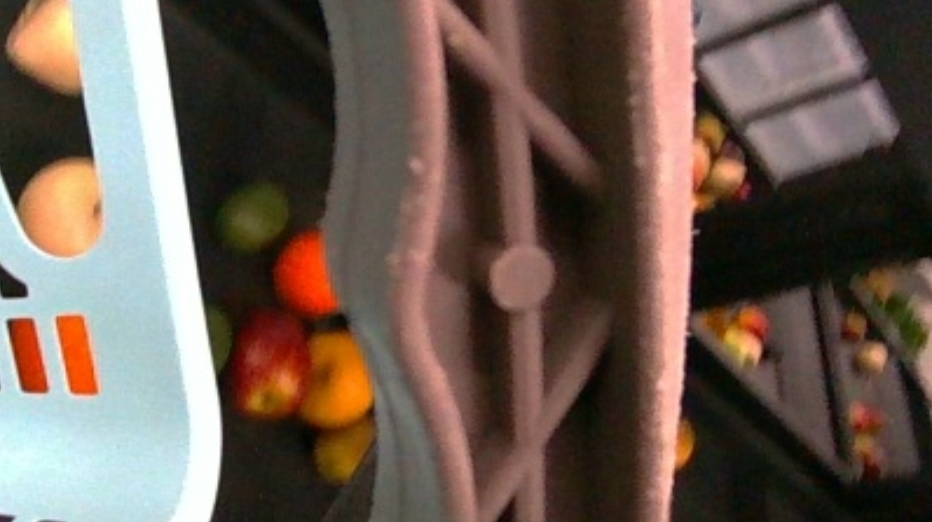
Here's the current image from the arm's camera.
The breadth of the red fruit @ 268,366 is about 6.6 cm.
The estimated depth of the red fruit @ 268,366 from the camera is 74.9 cm.
